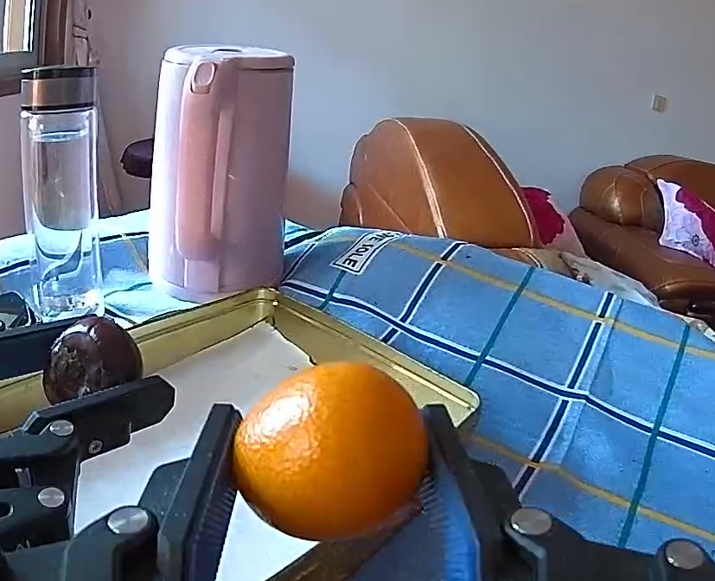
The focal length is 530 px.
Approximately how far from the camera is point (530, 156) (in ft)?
8.34

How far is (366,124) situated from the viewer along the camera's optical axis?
2.46m

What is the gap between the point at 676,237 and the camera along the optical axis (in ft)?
6.81

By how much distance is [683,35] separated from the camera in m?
2.28

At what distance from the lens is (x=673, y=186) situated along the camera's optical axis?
222.8cm

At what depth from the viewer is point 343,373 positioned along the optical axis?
0.333 feet

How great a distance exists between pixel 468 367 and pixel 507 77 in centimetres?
233.9

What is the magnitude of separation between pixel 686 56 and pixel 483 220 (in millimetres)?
2166

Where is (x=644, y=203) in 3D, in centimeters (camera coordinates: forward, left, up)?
(223.8, -136.9, 40.4)

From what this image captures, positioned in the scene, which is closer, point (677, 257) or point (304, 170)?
point (677, 257)

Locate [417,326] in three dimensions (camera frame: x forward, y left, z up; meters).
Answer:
(0.455, -0.051, -0.031)

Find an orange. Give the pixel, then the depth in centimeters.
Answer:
[329,449], 9.0 centimeters

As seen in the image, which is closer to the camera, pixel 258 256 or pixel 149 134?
pixel 258 256

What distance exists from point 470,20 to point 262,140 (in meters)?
2.25

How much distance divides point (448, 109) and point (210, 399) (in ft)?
7.76

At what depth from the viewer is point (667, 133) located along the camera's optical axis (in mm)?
2498

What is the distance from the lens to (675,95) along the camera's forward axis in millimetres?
2416

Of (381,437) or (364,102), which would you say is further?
(364,102)
